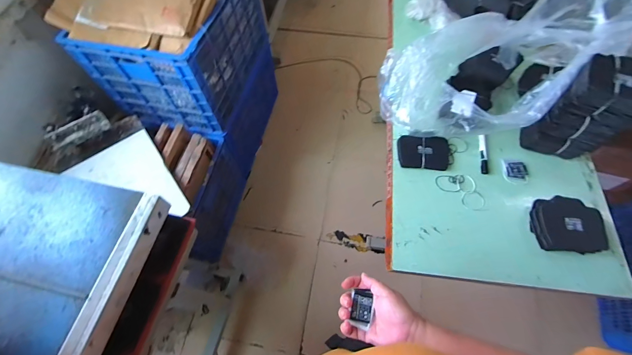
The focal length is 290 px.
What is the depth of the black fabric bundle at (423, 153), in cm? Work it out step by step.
Edges: (397, 150), (451, 155)
Real span across the view: about 14.6 cm
Apparent span = sqrt((451 - 397)^2 + (155 - 150)^2) = 54 px
Depth = focal length * real span / apparent span = 290 * 14.6 / 54 = 78.4 cm
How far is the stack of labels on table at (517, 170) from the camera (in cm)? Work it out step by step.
Edges: (502, 172), (528, 172)
Real span across the view: about 6.6 cm
Apparent span = 528 - 502 = 26 px
Depth = focal length * real span / apparent span = 290 * 6.6 / 26 = 73.6 cm
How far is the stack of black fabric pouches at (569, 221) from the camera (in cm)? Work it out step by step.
Edges: (530, 225), (604, 225)
Real span across the view: about 17.5 cm
Apparent span = 604 - 530 = 74 px
Depth = focal length * real span / apparent span = 290 * 17.5 / 74 = 68.6 cm
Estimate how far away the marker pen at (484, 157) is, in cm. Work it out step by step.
Edges: (482, 134), (484, 174)
Real span across the view: about 10.7 cm
Apparent span = sqrt((484 - 482)^2 + (174 - 134)^2) = 40 px
Depth = focal length * real span / apparent span = 290 * 10.7 / 40 = 77.6 cm
